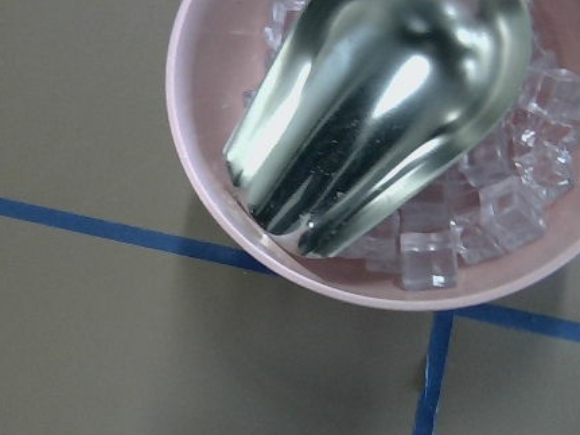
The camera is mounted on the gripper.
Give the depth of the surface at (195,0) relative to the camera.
Roughly 27.8cm from the viewpoint.
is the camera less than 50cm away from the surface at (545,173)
yes
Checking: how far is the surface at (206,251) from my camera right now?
It's about 34.6cm away.
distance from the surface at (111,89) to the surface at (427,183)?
roughly 20.8cm
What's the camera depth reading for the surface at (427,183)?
Approximately 26.3cm.
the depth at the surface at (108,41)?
About 38.0cm.
